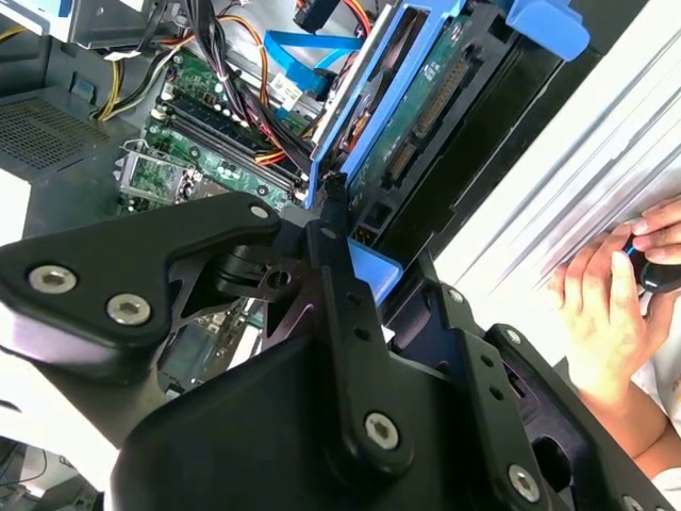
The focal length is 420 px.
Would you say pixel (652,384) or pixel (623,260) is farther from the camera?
pixel (652,384)
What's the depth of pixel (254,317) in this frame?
51.1 centimeters
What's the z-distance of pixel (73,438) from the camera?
6.1 centimeters
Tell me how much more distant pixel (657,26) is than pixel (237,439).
27.8 centimeters
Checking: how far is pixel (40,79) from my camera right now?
39.8 centimeters
